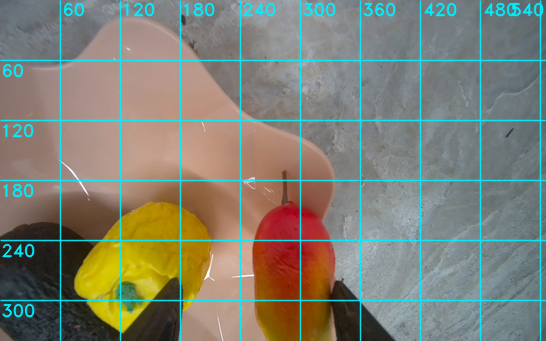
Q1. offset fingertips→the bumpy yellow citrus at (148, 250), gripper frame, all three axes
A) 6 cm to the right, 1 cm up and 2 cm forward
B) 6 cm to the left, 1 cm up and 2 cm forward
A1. B) 6 cm to the left, 1 cm up and 2 cm forward

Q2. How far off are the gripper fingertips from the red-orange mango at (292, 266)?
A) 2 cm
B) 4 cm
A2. A) 2 cm

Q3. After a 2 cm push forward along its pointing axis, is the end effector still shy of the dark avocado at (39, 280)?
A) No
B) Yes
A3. A) No

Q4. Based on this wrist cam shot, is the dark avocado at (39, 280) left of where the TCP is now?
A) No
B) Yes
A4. B) Yes

